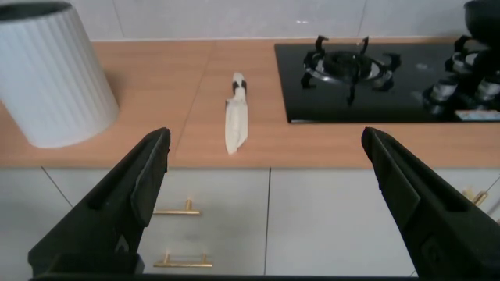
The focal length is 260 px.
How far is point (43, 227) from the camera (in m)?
0.597
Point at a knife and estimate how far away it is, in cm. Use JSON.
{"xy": [235, 117], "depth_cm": 42.7}
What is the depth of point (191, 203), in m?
0.514
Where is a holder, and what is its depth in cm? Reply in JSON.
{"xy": [51, 74], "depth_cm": 36.5}
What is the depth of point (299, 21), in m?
0.819
